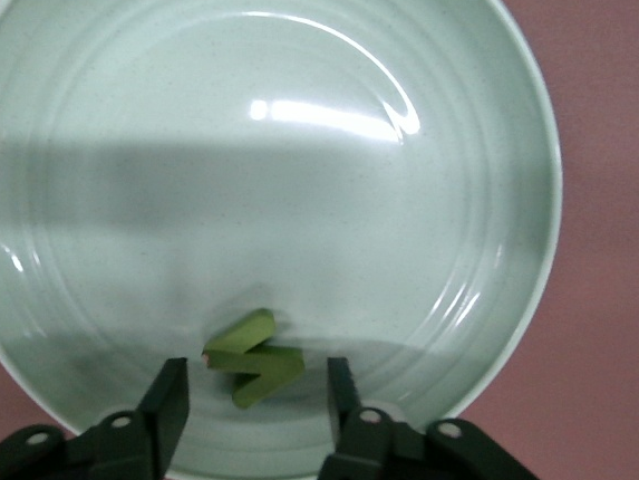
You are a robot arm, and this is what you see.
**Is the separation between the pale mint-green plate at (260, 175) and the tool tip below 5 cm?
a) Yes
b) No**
b) No

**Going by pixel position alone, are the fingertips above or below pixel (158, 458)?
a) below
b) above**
b) above

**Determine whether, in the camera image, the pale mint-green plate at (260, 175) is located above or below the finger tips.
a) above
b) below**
a) above

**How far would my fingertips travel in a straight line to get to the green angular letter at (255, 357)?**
0.010 m.

